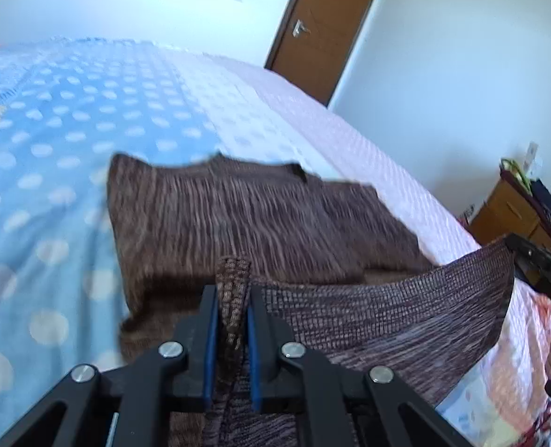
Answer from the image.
- camera depth of the point at (192, 301) (m): 0.21
- camera depth of the point at (171, 23) (m): 1.65
- camera depth of the point at (176, 355) (m): 0.07
- camera depth of the point at (395, 295) (m): 0.17
